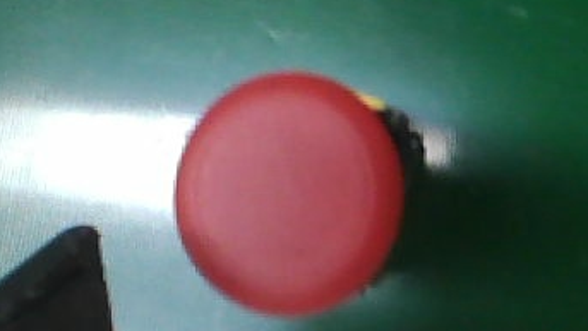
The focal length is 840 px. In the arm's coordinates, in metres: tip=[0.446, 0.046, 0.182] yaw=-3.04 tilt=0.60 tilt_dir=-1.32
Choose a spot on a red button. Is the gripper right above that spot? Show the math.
Red button: pixel (292, 177)
Spot straight below the gripper: (393, 282)
Error right in the image ~ -0.012 m
Error up in the image ~ 0.014 m
Image right, in the arm's axes = (cos(yaw), sin(yaw)) = (cos(-3.04), sin(-3.04)) = (-0.995, -0.101)
Image up, in the arm's axes = (-sin(yaw), cos(yaw)) = (0.101, -0.995)
Move = error right * image right + error up * image up = -0.012 * (-0.995, -0.101) + 0.014 * (0.101, -0.995) = (0.013, -0.013) m
Goal = tip + move = (0.446, 0.046) + (0.013, -0.013) = (0.459, 0.033) m
Length of the move = sqrt(0.013**2 + (-0.013)**2) = 0.018 m
Lined up (within 0.02 m)? 0.018 < 0.02, so yes
